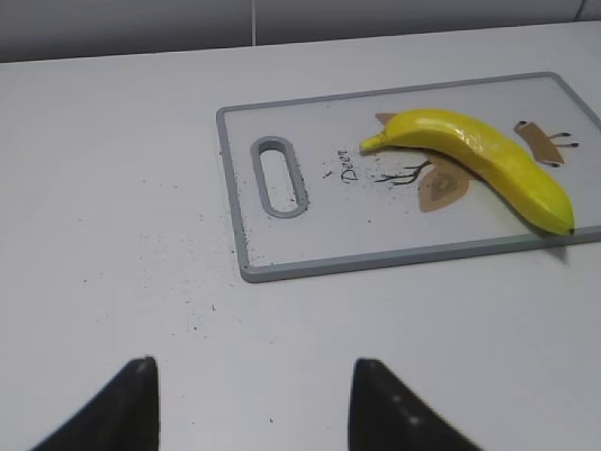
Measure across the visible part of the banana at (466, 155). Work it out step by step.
Actual span: about 16.5 cm
Edges: (388, 121), (570, 200)
Apparent span = sqrt((570 - 388)^2 + (200 - 121)^2) = 198 px
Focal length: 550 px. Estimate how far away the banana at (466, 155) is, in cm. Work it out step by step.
Distance = focal length * actual span / apparent span = 550 * 16.5 / 198 = 45.8 cm
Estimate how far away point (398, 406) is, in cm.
9.5
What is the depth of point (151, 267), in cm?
44.5
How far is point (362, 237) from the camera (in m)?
0.450
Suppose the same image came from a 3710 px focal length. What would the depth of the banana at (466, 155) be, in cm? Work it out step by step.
Distance = focal length * actual span / apparent span = 3710 * 16.5 / 198 = 309.2 cm
